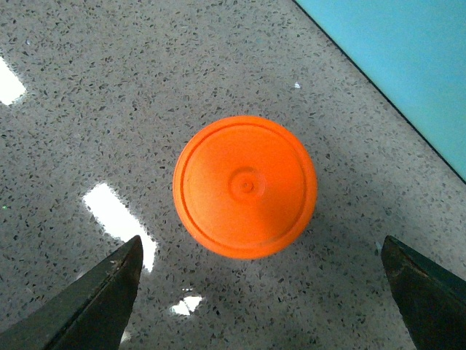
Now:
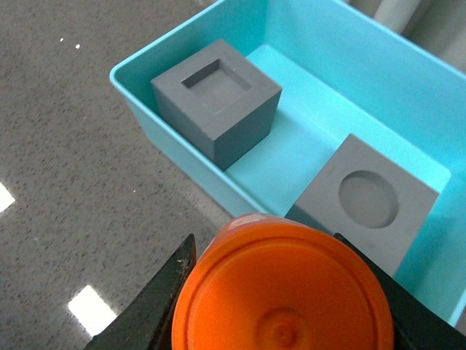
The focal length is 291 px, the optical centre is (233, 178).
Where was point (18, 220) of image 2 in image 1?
out of view
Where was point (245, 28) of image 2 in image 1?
out of view
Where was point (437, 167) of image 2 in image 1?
out of view
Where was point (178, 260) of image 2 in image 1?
on the gripper
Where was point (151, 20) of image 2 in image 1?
out of view
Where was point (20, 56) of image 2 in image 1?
out of view
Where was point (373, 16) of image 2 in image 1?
out of view
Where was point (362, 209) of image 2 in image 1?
out of view
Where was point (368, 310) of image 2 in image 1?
on the gripper
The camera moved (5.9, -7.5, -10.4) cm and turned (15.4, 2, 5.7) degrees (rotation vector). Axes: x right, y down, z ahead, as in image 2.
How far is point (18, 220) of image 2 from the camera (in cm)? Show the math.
Same point in image 1: out of view, so can't triangulate
Estimated depth ≈ 29.3 cm
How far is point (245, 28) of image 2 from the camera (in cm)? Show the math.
Same point in image 1: out of view, so can't triangulate
Estimated depth ≈ 36.0 cm
